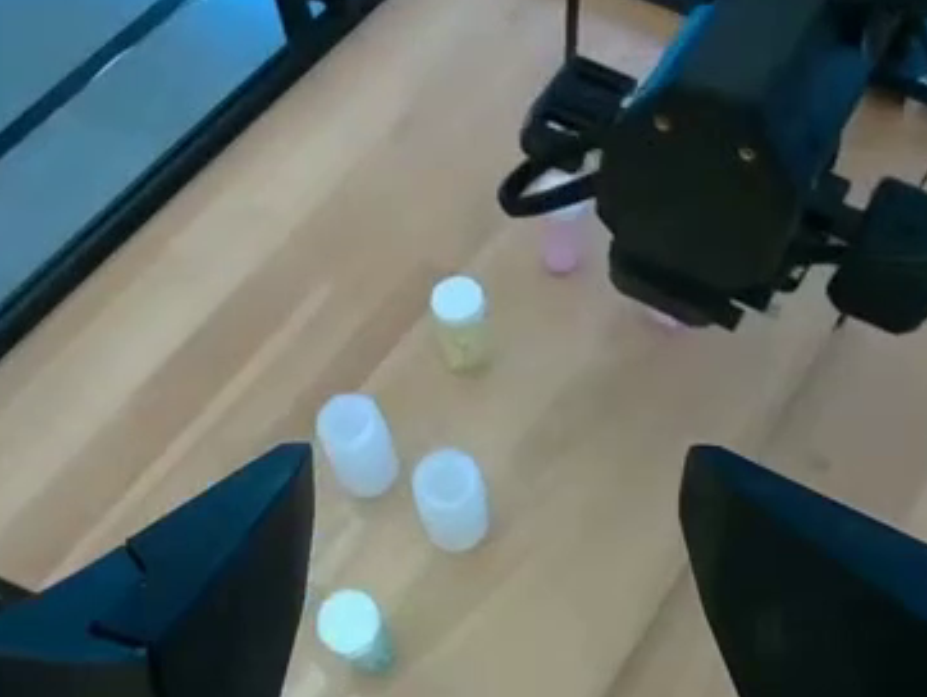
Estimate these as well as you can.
How far does the hand have to reach forward to get level with the yellowish bottle? No need to be exact. Answer in a sentence.
The yellowish bottle is 31 cm ahead.
What's the distance from the claw tips to the white cap @ <449, 485>? No need to be exact. Tell me briefly.
Something like 27 cm.
